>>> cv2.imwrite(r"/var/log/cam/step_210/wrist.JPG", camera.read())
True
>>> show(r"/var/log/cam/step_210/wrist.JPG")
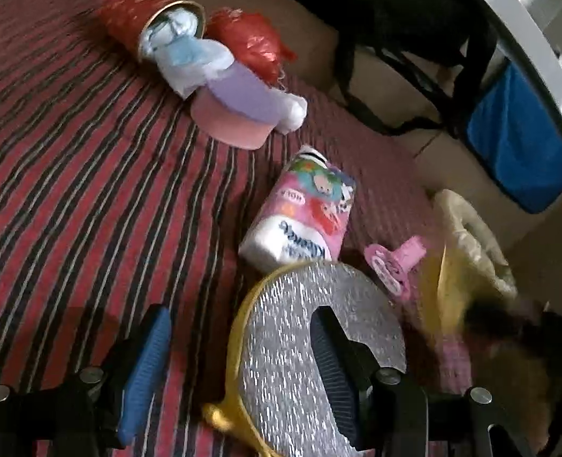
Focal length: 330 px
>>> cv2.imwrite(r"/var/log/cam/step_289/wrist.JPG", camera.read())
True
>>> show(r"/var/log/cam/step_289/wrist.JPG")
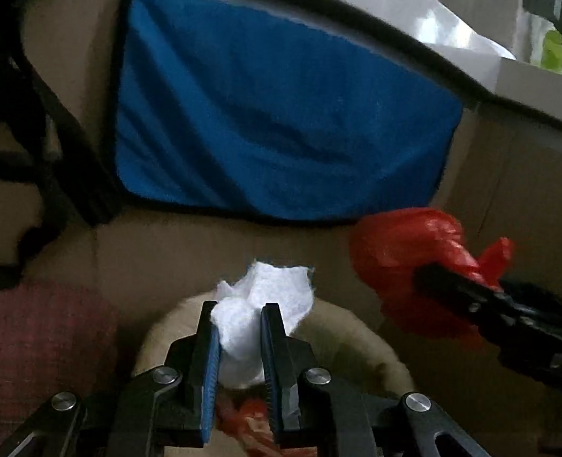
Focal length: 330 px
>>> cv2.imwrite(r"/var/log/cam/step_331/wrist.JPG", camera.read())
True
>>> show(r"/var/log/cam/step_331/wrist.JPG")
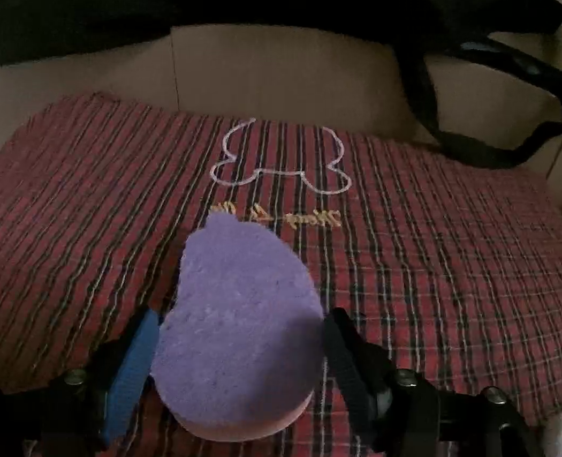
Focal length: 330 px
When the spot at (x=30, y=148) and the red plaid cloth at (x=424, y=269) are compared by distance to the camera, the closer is the red plaid cloth at (x=424, y=269).
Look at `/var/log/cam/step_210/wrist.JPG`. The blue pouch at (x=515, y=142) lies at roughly 47.4 centimetres from the camera.
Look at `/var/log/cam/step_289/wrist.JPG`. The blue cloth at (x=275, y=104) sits 24.1 centimetres from the camera.
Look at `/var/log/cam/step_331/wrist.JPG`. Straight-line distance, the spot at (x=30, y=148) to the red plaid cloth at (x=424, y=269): 35.0 centimetres.
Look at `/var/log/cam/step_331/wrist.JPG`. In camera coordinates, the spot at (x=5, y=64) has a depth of 22.6 centimetres.
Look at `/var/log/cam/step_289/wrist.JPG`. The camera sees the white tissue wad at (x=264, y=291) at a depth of 13.7 centimetres.
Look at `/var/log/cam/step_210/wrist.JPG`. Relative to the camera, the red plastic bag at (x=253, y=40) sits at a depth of 27.4 centimetres.
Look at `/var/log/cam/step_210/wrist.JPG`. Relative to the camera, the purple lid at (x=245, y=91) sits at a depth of 23.6 centimetres.
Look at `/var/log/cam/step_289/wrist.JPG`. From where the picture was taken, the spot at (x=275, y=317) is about 10.8 centimetres away.
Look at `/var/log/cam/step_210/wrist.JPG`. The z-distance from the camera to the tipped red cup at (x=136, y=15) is 20.3 centimetres.
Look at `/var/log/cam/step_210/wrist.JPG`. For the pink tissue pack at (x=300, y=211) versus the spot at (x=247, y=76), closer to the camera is the pink tissue pack at (x=300, y=211).
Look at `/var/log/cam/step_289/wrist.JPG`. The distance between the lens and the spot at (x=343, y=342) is 31.5 centimetres.
